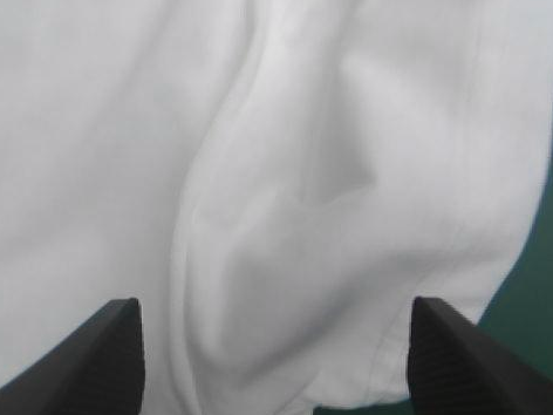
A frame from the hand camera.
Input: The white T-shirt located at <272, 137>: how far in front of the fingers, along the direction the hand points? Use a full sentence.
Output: Measured along the approach axis, the fingertips are short of the white T-shirt located at <272, 137> by 7.3 centimeters.
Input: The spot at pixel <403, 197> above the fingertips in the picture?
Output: Yes.
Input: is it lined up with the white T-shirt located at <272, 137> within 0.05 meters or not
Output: Yes
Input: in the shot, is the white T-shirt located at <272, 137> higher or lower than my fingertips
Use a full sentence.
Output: In the shot, the white T-shirt located at <272, 137> appears higher than the fingertips.
